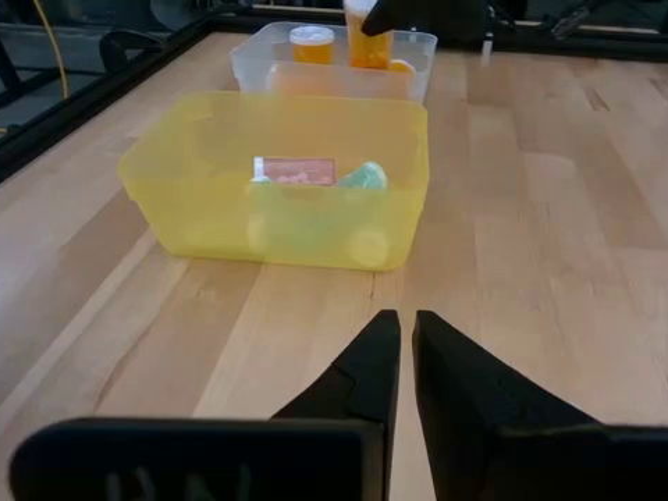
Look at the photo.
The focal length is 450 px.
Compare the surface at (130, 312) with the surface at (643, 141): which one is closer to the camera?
The surface at (130, 312).
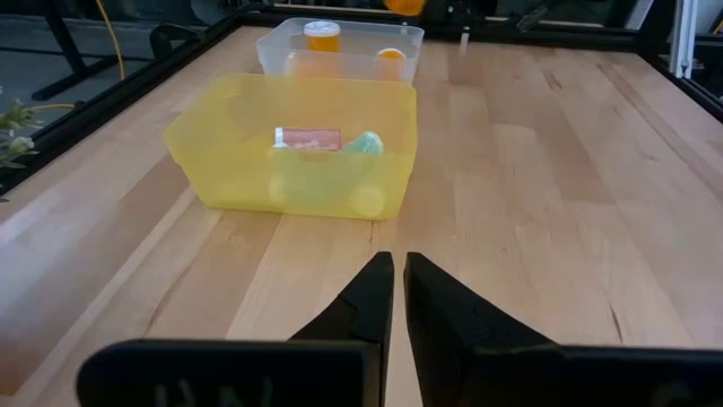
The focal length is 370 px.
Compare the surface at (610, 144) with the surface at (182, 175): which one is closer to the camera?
The surface at (182, 175).
